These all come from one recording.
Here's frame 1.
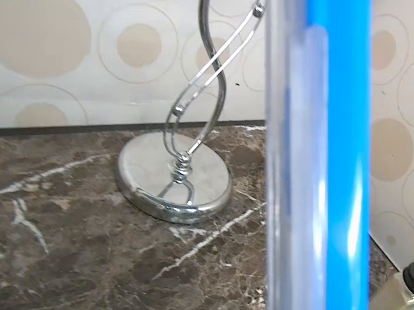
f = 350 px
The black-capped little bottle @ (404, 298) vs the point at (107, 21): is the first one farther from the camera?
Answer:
No.
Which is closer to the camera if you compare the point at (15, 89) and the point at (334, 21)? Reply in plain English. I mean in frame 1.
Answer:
The point at (334, 21), by the look of it.
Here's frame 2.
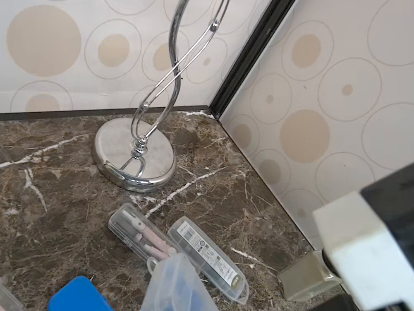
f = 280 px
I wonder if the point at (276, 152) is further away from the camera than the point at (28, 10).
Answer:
Yes.
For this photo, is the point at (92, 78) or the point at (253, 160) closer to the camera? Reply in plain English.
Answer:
The point at (92, 78).
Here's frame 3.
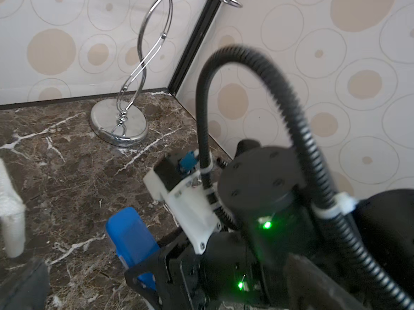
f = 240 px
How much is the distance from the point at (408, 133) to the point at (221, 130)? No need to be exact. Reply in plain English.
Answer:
Looks like 43 cm.
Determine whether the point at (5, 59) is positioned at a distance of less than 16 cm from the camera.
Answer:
No.
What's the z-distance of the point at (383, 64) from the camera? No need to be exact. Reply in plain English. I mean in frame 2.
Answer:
The depth is 52 cm.
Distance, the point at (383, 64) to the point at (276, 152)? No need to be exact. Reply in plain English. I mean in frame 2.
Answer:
Roughly 24 cm in a straight line.
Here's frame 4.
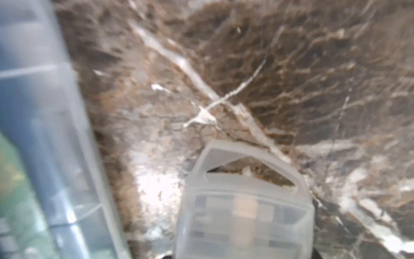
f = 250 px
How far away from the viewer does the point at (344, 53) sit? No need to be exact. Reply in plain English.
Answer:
About 8 cm.
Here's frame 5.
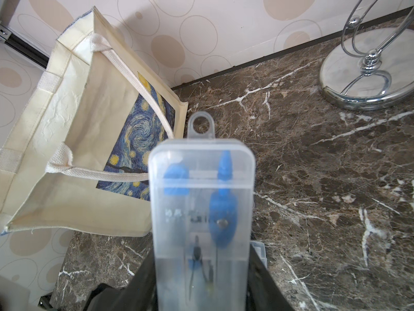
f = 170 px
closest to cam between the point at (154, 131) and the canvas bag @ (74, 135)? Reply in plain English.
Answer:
The canvas bag @ (74, 135), it seems.
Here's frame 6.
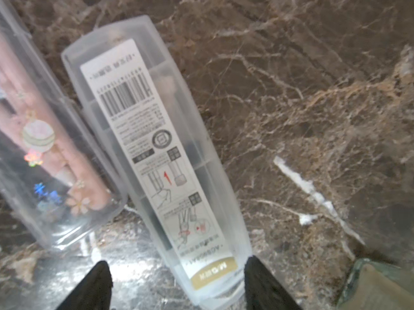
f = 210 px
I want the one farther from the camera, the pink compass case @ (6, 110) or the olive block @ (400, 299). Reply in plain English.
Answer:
The olive block is more distant.
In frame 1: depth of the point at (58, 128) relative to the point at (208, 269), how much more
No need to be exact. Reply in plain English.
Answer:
Roughly 13 cm.
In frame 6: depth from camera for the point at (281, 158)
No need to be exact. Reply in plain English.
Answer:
13 cm.
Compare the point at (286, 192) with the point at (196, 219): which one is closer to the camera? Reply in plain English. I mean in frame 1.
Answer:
The point at (286, 192).
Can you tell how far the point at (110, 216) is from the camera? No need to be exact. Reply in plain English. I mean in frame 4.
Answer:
The depth is 10 cm.
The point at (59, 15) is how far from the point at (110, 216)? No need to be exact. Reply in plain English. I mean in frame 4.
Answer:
About 6 cm apart.
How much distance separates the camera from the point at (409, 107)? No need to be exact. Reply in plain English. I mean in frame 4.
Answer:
About 8 cm from the camera.
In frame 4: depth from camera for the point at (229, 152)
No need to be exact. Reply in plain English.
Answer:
Close to 9 cm.
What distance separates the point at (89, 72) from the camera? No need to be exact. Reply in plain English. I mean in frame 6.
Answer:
Approximately 8 cm.
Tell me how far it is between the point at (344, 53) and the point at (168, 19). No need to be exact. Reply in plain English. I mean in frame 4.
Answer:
approx 6 cm
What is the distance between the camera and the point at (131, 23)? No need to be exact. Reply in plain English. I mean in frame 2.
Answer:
Looks like 46 cm.
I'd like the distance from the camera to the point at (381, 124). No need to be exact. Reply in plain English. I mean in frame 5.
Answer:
Roughly 28 cm.
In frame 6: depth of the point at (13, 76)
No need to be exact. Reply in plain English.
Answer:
8 cm or so.
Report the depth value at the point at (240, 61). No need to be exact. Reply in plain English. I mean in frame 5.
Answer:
The point at (240, 61) sits about 50 cm away.
